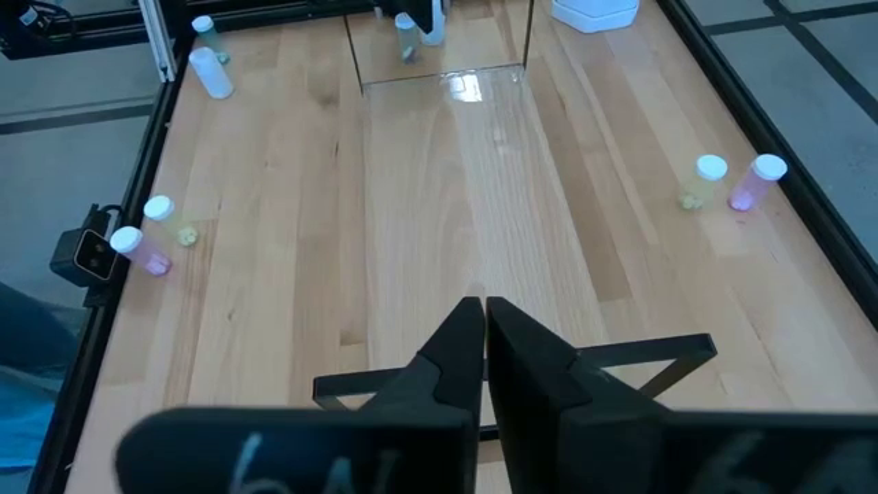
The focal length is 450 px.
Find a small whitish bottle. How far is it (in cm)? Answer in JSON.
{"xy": [696, 192], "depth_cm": 45.3}
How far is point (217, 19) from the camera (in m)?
0.70
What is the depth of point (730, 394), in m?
0.37
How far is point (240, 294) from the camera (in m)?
0.46
